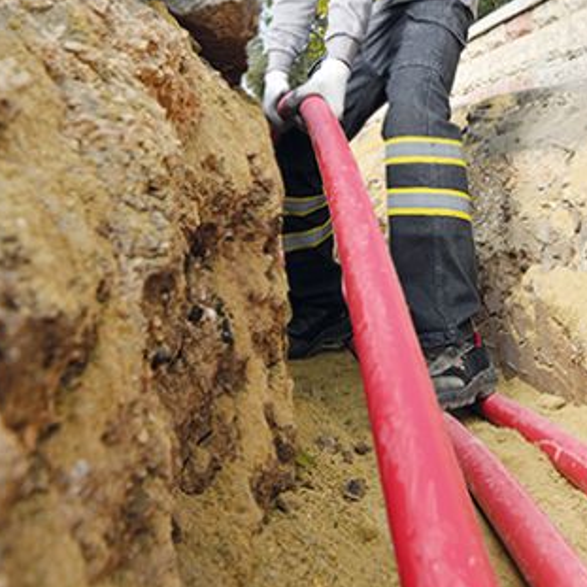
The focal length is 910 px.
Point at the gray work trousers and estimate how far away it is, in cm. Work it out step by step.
Pixel: (412, 178)
Endpoints: (416, 0), (419, 340)
Span in the image = sqrt((419 - 416)^2 + (340 - 0)^2) = 340 px
Actual span: about 96.7 cm
Distance = focal length * actual span / span in the image = 910 * 96.7 / 340 = 258.8 cm
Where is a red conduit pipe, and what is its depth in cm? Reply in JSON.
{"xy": [431, 508], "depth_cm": 116.9}
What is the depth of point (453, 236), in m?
2.497
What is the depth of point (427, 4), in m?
2.816
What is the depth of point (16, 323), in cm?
90.3
